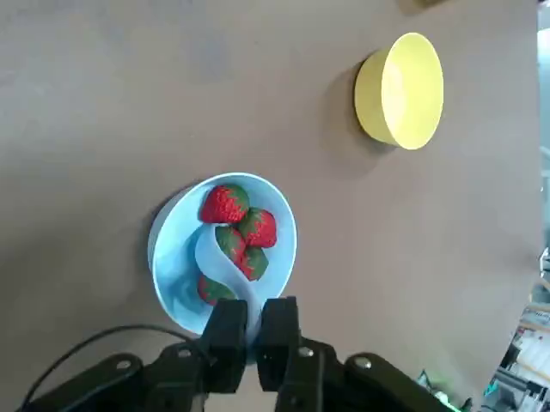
- Suppose the image is mirrored across its vertical midline. Is the yellow bowl at <370, 99> then left or right of centre?
= left
- Which side of the frame, left or right, is free of the blue bowl at <177, 249>?
= right
